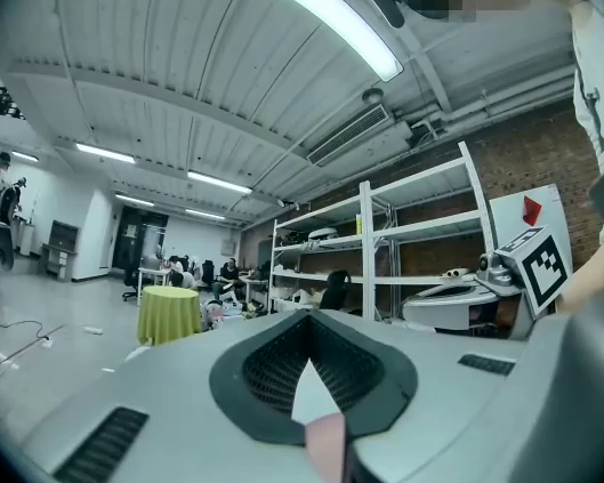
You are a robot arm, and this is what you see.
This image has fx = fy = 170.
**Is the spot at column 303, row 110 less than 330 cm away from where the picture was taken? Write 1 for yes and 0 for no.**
1

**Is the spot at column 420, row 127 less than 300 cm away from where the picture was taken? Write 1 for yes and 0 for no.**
1

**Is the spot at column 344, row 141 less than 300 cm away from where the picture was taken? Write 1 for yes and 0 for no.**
1

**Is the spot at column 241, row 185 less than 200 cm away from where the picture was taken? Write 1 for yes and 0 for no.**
0

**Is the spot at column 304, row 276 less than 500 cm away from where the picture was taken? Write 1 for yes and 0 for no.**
1

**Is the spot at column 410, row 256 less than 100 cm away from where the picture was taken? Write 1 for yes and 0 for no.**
0

